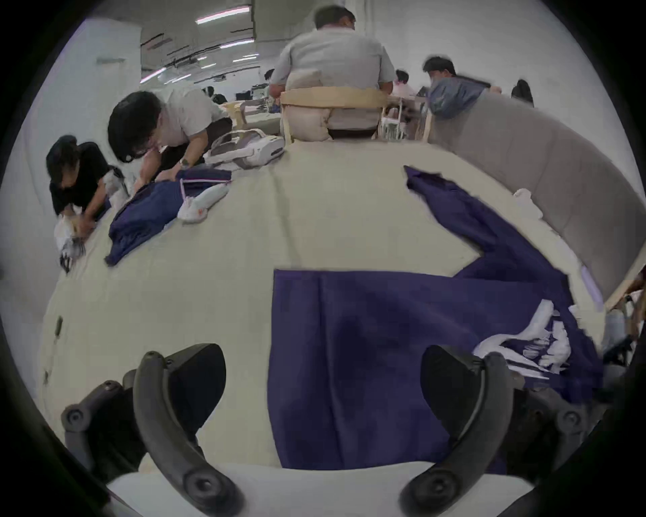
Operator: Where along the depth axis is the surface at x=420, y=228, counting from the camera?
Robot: 312 millimetres
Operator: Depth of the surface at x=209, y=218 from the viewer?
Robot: 343 millimetres
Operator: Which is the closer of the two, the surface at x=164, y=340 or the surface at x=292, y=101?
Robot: The surface at x=164, y=340
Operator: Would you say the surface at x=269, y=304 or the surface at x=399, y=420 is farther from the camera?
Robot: The surface at x=269, y=304
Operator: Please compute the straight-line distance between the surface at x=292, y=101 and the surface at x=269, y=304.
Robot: 831 millimetres
